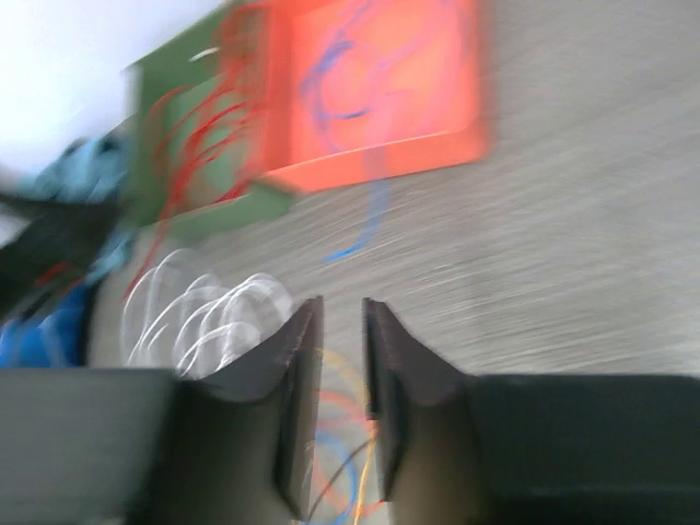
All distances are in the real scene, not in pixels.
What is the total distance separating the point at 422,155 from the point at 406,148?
0.058 feet

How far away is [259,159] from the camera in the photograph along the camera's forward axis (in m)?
0.358

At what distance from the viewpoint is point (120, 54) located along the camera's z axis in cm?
48.5

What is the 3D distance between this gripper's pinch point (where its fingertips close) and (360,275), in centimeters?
20.7

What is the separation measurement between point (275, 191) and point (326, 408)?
0.189 m

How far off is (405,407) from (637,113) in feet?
0.958

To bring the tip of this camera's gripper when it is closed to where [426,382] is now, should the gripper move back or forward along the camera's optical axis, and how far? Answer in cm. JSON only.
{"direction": "back", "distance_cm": 7.1}

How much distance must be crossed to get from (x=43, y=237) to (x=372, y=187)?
239mm

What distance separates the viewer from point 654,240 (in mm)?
253

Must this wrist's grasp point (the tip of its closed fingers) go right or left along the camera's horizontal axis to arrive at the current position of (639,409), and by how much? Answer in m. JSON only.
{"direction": "right", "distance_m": 0.025}

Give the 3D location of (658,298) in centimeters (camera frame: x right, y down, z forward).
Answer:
(17.9, 2.1, 24.7)

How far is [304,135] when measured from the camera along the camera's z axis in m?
0.407

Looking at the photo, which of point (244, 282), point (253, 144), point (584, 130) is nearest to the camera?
point (584, 130)

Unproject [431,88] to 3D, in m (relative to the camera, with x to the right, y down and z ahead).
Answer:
(0.065, -0.141, 0.346)

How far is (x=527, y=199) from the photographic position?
0.295m

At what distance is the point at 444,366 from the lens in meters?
0.089

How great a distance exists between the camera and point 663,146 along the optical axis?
0.258m

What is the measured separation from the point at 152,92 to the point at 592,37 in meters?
0.440

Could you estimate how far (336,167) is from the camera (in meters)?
0.335

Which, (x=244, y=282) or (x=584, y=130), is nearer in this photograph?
(x=584, y=130)

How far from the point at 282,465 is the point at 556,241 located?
0.844 ft

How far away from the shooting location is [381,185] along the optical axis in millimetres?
359

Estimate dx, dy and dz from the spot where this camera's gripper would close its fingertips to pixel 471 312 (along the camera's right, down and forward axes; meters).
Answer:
(0.088, 0.018, 0.153)

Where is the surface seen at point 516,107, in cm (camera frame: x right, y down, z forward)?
(12.0, -11.2, 30.9)

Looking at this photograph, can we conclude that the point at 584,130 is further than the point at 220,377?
Yes

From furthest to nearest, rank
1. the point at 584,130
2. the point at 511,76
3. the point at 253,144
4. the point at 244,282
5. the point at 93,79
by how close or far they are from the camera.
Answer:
the point at 93,79
the point at 244,282
the point at 253,144
the point at 511,76
the point at 584,130

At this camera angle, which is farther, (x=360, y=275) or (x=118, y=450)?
(x=360, y=275)
